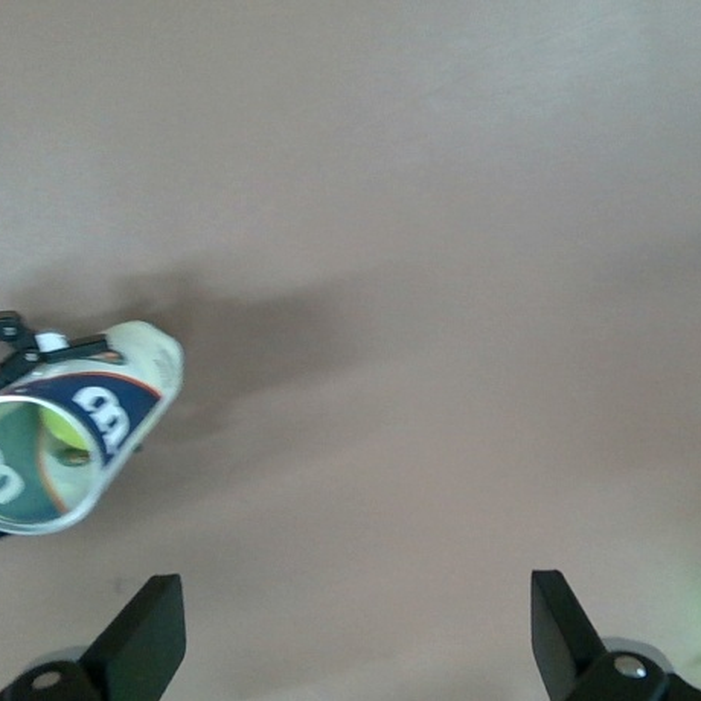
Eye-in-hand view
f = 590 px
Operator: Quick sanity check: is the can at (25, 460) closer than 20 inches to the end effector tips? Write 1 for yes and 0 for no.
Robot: 1
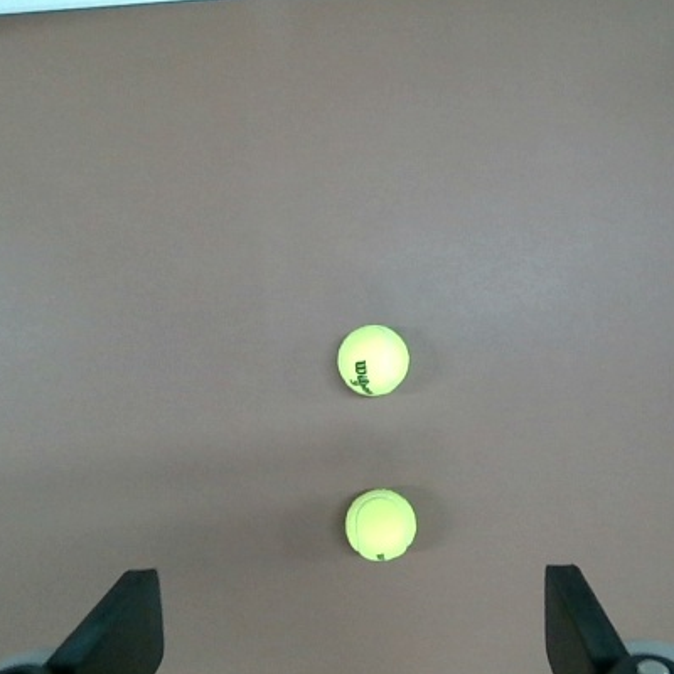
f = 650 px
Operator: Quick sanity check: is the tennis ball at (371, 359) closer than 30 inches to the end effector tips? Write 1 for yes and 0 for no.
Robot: 1
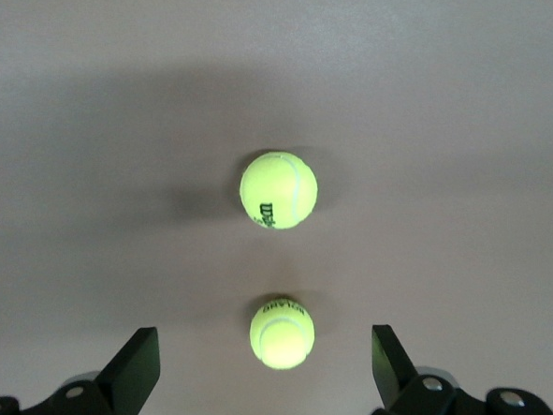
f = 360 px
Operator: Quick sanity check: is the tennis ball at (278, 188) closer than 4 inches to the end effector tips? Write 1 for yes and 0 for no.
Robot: 0
